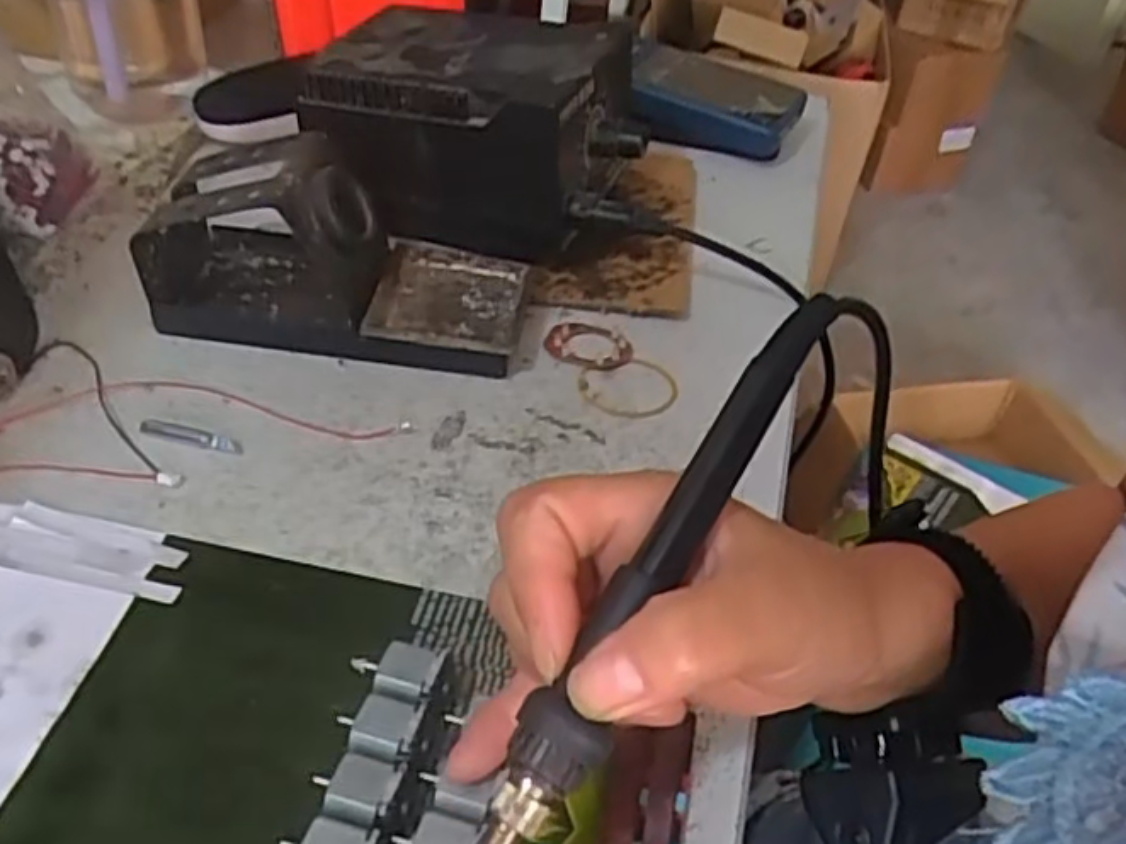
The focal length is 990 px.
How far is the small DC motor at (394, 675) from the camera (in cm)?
30.8
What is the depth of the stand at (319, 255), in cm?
44.6
